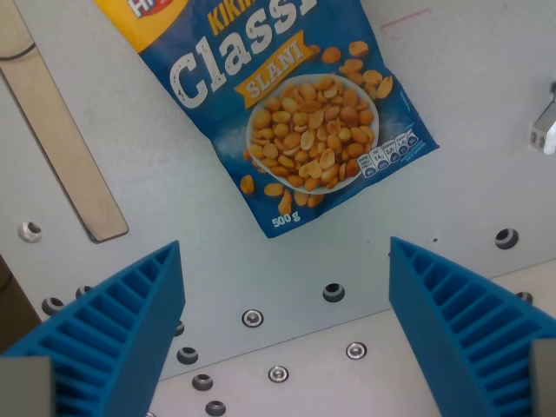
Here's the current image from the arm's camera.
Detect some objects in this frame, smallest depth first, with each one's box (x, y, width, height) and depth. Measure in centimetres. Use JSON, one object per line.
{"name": "blue peanut bag", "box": [96, 0, 342, 237], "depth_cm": 34.9}
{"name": "wooden strip", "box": [0, 0, 129, 242], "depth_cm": 37.1}

